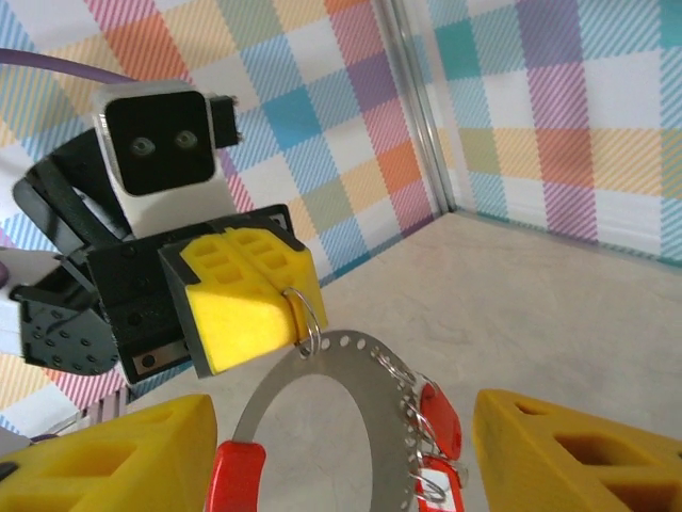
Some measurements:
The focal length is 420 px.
I need to know whether the red key tag at <437, 410> is less than 110 mm from the hand's fingertips.
=> yep
